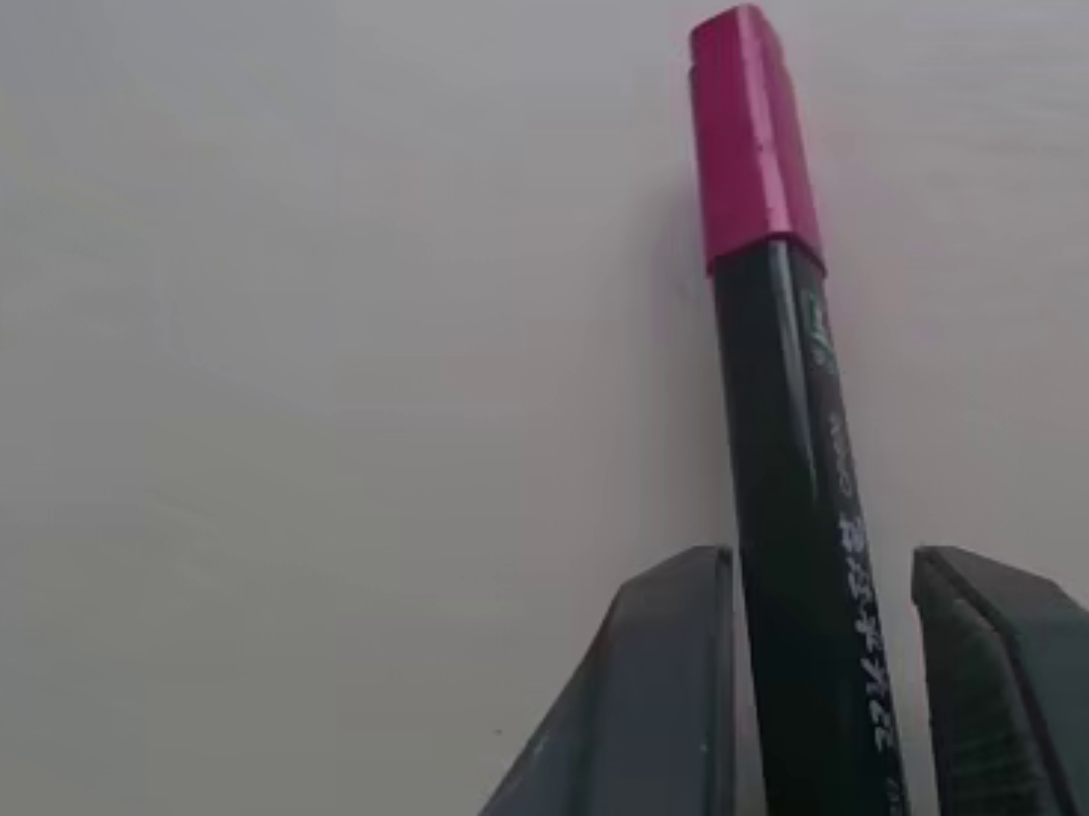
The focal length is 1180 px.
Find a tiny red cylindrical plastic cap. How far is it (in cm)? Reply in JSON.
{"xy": [752, 164], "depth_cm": 11.5}
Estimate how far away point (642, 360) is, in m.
0.121
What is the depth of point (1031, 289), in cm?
12.0
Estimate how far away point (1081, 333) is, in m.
0.118
